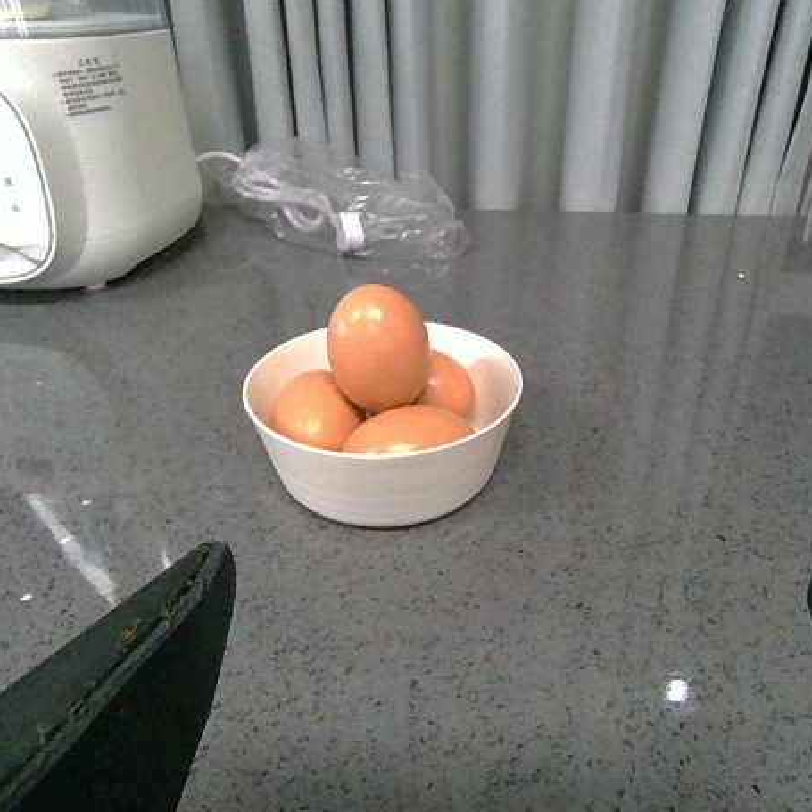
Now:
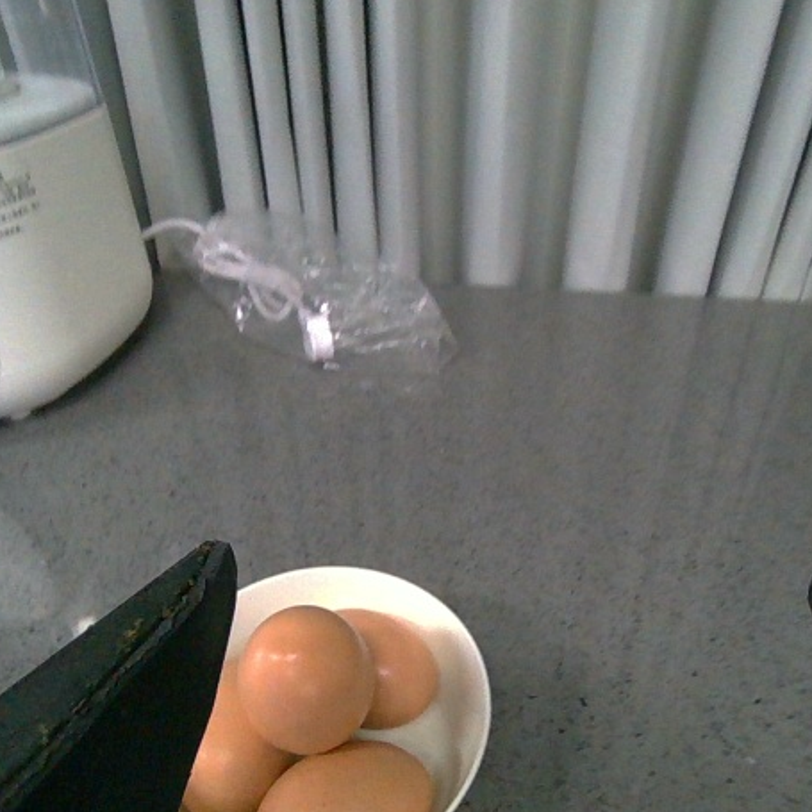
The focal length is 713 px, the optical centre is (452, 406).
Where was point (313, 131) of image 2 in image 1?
[339, 70]
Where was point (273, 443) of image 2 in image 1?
[318, 300]
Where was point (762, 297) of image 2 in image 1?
[738, 214]
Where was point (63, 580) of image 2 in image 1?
[152, 375]
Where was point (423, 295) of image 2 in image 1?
[440, 194]
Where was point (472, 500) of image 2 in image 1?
[492, 329]
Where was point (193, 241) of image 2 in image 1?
[233, 172]
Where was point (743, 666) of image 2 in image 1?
[725, 412]
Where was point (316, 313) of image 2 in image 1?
[346, 211]
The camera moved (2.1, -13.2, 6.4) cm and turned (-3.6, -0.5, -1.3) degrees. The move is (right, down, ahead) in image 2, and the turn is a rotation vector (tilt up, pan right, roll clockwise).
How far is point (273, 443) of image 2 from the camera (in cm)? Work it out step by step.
Match in image 1: (318, 300)
Lens distortion: small
Without the rotation = (318, 300) rotated by (3.6, 0.5, 1.3) degrees = (326, 251)
Disparity in y = 251 - 443 = -192 px
Pixels from centre = 251 - 406 = -155 px
Depth = (focal length * move down - pixels from centre * move ahead) / disparity = (713 * (-13.2) - (-155) * 6.4) / (-192) = (-9411.6 - (-992)) / (-192) = -8419.6 / (-192) = 43.9 cm
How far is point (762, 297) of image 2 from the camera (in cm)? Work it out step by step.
Match in image 1: (738, 214)
Lens distortion: small
Without the rotation = (738, 214) rotated by (3.6, 0.5, 1.3) degrees = (756, 171)
Disparity in y = 171 - 297 = -126 px
Pixels from centre = 171 - 406 = -235 px
Depth = (focal length * move down - pixels from centre * move ahead) / disparity = (713 * (-13.2) - (-235) * 6.4) / (-126) = (-9411.6 - (-1504)) / (-126) = -7907.6 / (-126) = 62.8 cm
